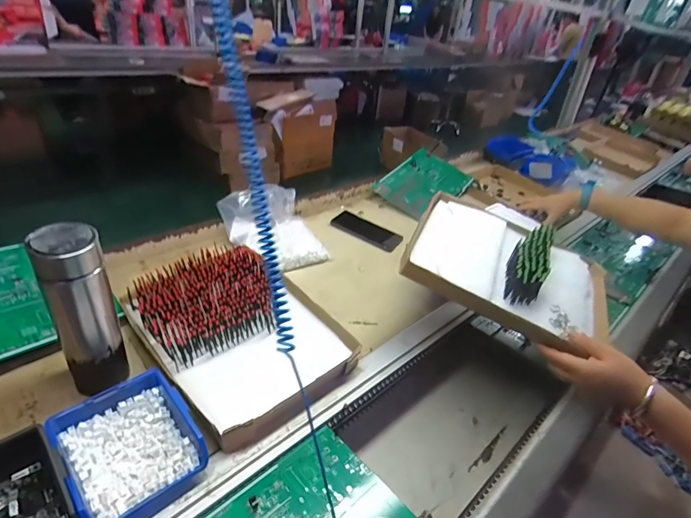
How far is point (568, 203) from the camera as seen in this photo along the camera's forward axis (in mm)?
1063

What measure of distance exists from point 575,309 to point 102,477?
0.654 m

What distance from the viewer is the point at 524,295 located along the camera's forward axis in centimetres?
61.6

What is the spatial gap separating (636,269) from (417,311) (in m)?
0.567

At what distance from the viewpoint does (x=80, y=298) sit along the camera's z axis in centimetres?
44.4

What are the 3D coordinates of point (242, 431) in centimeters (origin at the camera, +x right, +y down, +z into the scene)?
(-11.6, 19.6, 46.2)

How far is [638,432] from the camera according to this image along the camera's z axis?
597mm

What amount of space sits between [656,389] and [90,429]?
0.672 meters

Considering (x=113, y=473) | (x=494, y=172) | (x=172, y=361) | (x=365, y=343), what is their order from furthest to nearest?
1. (x=494, y=172)
2. (x=365, y=343)
3. (x=172, y=361)
4. (x=113, y=473)

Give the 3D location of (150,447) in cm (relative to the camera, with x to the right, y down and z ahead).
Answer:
(-21.6, 20.8, 45.0)

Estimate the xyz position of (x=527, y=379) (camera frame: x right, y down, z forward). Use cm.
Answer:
(30.9, 20.4, 69.2)

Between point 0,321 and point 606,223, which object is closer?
point 0,321

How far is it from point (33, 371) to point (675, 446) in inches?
32.32

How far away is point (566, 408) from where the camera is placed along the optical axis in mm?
549

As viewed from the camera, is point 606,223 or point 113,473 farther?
point 606,223

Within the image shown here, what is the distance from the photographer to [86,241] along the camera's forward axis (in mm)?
420

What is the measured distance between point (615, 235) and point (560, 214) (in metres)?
0.140

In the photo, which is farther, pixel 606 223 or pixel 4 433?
pixel 606 223

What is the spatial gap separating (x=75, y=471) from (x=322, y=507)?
25.7cm

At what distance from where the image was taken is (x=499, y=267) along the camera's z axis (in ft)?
2.159

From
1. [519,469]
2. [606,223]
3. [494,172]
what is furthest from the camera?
[494,172]

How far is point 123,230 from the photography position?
7.840 feet

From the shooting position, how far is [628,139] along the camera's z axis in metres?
1.930
